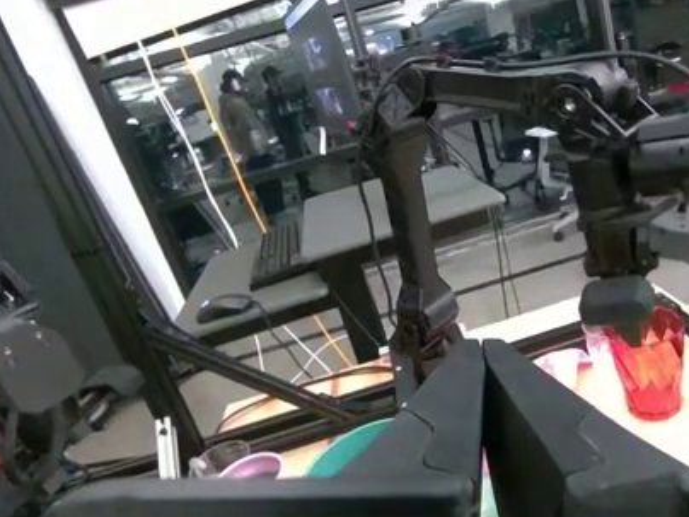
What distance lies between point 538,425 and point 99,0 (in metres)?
4.494

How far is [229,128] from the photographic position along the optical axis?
13.369ft

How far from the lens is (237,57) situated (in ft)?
12.945

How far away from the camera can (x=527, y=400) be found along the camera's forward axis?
74mm

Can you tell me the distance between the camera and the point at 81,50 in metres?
4.015

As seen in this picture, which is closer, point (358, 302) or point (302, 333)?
point (358, 302)

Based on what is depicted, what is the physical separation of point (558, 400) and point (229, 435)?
853mm

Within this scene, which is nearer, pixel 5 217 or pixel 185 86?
pixel 5 217

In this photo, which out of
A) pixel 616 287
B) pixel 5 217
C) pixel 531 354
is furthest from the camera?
pixel 5 217

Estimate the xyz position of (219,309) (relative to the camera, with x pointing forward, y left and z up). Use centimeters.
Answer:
(126.9, 26.6, -11.3)

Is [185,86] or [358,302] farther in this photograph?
[185,86]

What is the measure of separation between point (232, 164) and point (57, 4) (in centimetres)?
146.4

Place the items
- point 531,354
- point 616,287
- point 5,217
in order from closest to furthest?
point 616,287 < point 531,354 < point 5,217

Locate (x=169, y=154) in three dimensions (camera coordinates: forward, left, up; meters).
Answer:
(4.162, 1.204, 0.731)

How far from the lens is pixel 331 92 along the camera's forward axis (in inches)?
56.41

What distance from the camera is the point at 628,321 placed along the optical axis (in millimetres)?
508

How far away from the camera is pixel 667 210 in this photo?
48.4cm

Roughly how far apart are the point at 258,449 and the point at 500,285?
104.34 inches

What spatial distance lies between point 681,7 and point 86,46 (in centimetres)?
364.1

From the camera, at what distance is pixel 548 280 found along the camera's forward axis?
308.4cm

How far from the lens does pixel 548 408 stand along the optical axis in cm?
7.1

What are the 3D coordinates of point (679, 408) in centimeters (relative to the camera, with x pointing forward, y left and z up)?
(60.8, -40.2, -18.1)

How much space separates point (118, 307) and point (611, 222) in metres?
0.613
